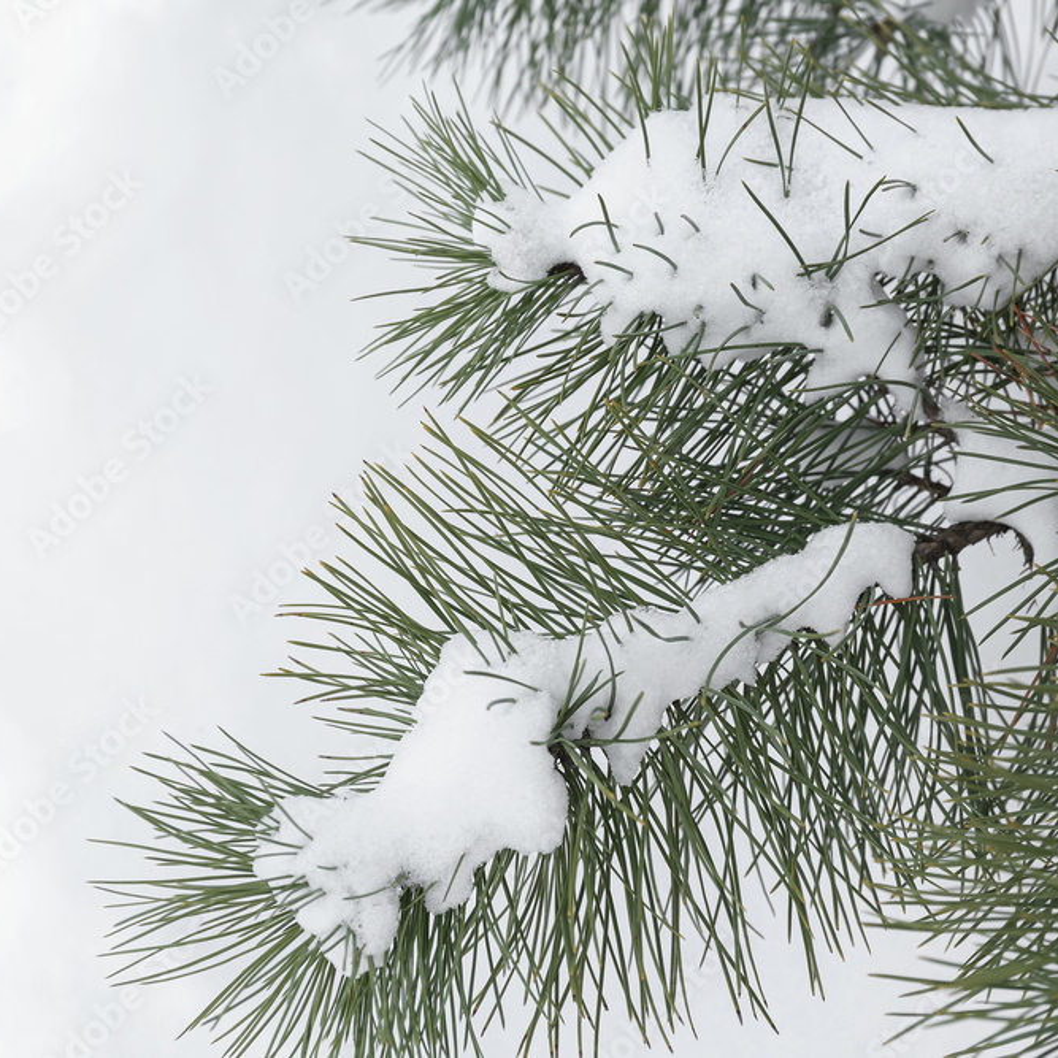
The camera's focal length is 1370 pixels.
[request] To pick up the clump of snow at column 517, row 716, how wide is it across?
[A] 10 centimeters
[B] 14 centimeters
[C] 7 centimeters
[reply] [C] 7 centimeters
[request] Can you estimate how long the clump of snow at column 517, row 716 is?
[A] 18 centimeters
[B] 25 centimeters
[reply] [B] 25 centimeters
